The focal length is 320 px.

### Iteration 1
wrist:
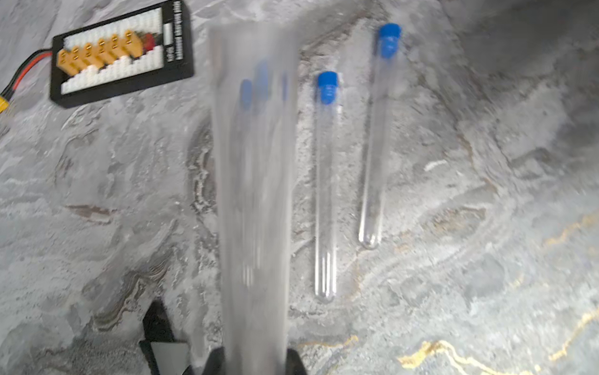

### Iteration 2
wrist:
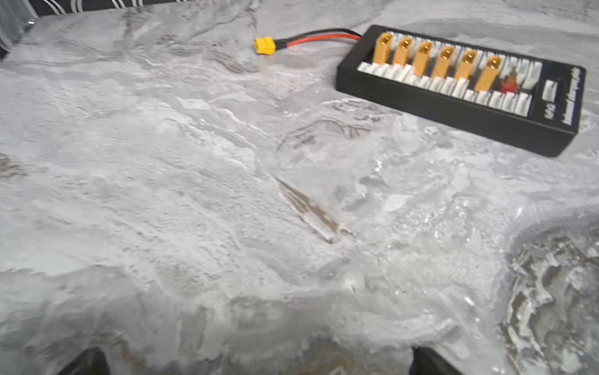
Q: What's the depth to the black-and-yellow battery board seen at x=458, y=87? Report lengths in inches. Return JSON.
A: {"answer_in": 8.8}
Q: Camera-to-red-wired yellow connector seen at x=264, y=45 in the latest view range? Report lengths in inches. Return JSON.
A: {"answer_in": 11.1}
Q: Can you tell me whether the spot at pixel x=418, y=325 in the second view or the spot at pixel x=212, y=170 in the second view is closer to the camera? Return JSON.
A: {"answer": "spot at pixel x=418, y=325 in the second view"}
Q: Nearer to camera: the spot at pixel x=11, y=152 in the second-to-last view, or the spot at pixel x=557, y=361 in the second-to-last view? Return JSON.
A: {"answer": "spot at pixel x=557, y=361 in the second-to-last view"}
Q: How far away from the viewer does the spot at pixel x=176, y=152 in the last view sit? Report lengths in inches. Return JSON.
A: {"answer_in": 8.3}
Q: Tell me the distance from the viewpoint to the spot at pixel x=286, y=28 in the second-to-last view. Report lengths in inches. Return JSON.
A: {"answer_in": 11.1}
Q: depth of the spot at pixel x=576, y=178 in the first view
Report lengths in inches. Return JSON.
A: {"answer_in": 9.0}
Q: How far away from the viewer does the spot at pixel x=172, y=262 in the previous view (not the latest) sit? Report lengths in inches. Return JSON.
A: {"answer_in": 9.7}
